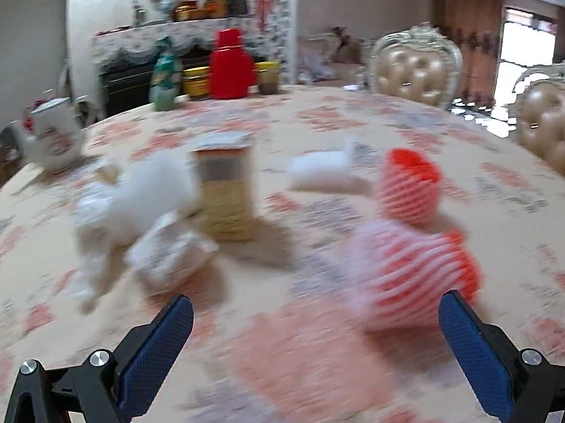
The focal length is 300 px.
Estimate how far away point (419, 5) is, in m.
4.582
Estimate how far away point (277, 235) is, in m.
0.302
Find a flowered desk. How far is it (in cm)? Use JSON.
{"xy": [315, 376], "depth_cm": 17.3}
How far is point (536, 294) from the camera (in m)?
0.230
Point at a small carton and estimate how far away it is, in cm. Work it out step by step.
Pixel: (224, 190)
Edges: (199, 189), (252, 186)
Apparent span = sqrt((252 - 199)^2 + (189 - 186)^2) = 53 px
Real span: about 4.9 cm
Depth = focal length * real span / apparent span = 300 * 4.9 / 53 = 27.7 cm
